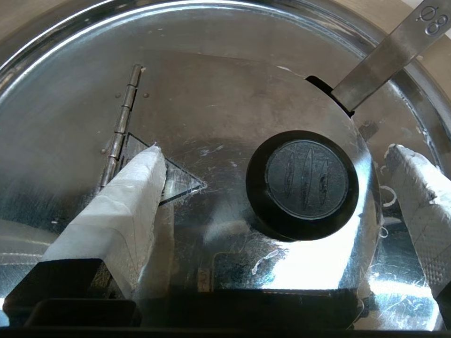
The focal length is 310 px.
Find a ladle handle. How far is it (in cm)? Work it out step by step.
Location: (395, 44)
Edges: (392, 31), (415, 57)
Size in pixels = √((415 − 392)² + (57 − 31)²) = 35 px
True size ≈ 1.5 cm
Depth = focal length × true size ÷ size in pixels = 310 × 1.5 ÷ 35 = 13.3 cm
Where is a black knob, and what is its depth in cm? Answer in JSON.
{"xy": [306, 180], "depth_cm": 10.9}
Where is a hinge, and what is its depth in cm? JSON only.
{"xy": [123, 115], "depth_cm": 11.1}
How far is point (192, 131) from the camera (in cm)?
10.8
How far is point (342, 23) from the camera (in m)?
0.168
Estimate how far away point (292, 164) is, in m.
0.110
